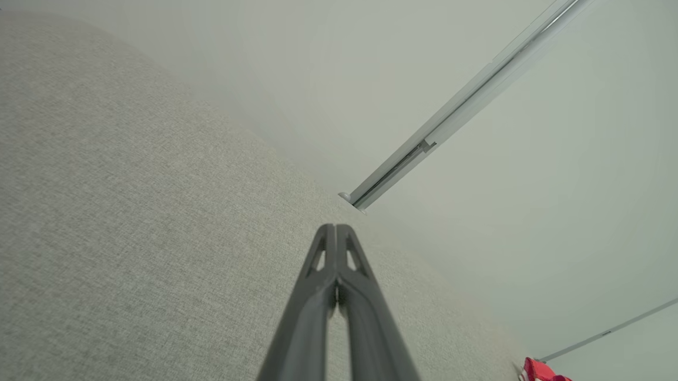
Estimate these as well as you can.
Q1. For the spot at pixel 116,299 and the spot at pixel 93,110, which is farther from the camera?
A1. the spot at pixel 93,110

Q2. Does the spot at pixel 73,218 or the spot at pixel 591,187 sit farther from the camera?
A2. the spot at pixel 591,187

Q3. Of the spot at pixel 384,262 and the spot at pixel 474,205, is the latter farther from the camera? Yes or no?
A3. yes

